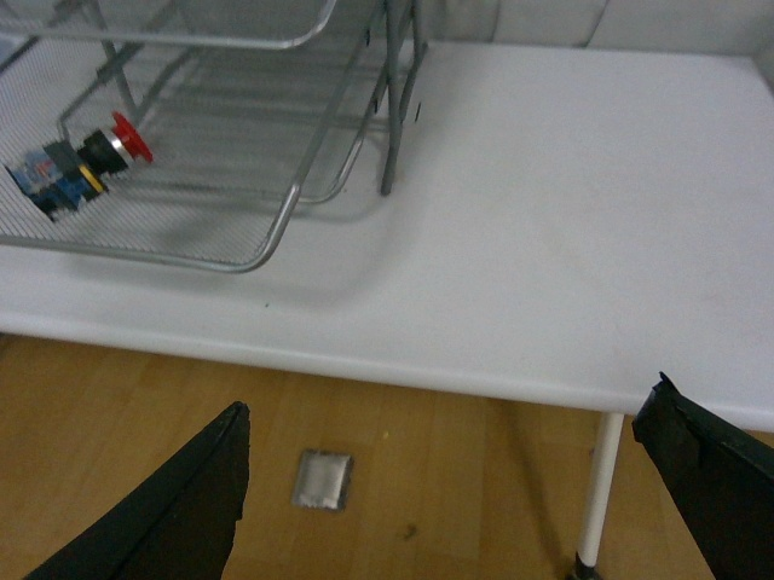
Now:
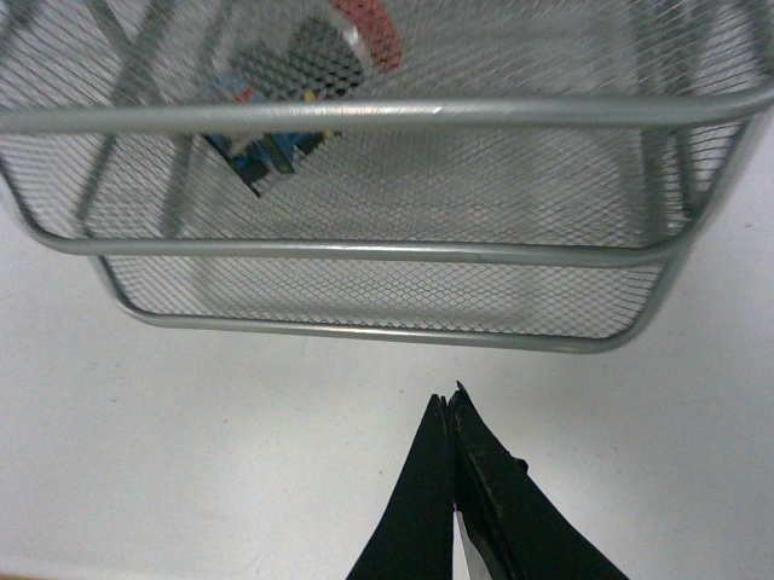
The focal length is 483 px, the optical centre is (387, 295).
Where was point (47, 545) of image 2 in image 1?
[2, 294]
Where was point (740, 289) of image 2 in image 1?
[416, 207]
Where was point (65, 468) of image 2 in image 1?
[24, 260]
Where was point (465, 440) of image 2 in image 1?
on the gripper
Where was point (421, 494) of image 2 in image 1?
on the gripper
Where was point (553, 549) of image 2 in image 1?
on the gripper
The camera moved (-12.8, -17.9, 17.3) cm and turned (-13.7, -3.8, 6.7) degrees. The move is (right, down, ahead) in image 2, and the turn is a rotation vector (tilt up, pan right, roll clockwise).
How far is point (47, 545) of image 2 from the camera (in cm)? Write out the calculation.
Match in image 1: (2, 294)
Lens distortion: small
Corrected for the turn = (2, 294) rotated by (13.7, 3.8, -6.7) degrees = (41, 222)
Shift in y = 222 - 545 = -323 px
Pixels from centre = 222 - 295 = -73 px
Depth = (focal length * move down - pixels from centre * move ahead) / shift = (483 * (-17.9) - (-73) * 17.3) / (-323) = (-8645.7 - (-1262.9)) / (-323) = -7382.8 / (-323) = 22.9 cm
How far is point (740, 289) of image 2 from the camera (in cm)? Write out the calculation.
Match in image 1: (416, 207)
Lens distortion: small
Corrected for the turn = (416, 207) rotated by (13.7, 3.8, -6.7) degrees = (433, 74)
Shift in x = 433 - 740 = -307 px
Pixels from centre = 433 - 387 = 46 px
Depth = (focal length * move right - pixels from centre * move ahead) / shift = (483 * (-12.8) - 46 * 17.3) / (-307) = (-6182.4 - 795.8) / (-307) = -6978.2 / (-307) = 22.7 cm
